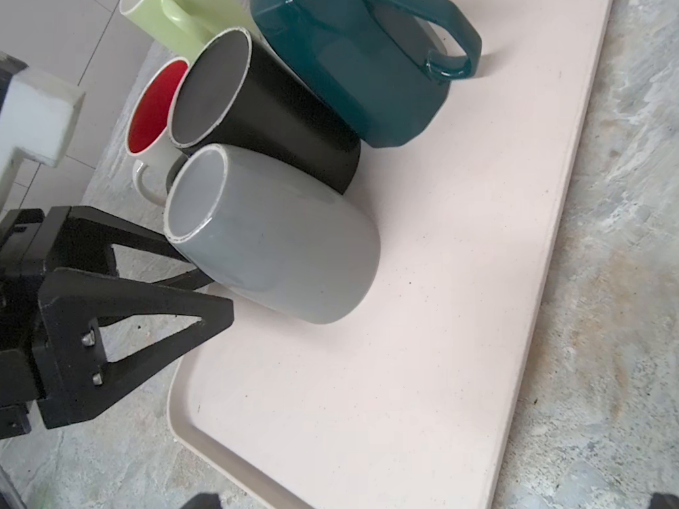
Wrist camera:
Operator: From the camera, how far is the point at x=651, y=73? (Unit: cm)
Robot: 20.5 centimetres
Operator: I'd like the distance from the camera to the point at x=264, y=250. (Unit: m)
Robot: 0.258 metres
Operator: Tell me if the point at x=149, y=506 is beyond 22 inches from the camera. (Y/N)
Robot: N
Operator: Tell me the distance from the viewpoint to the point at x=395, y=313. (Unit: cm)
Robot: 26.7 centimetres
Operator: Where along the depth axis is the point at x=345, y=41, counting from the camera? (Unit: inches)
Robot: 10.1 inches
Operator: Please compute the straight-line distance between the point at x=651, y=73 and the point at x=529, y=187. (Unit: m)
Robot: 0.083 metres
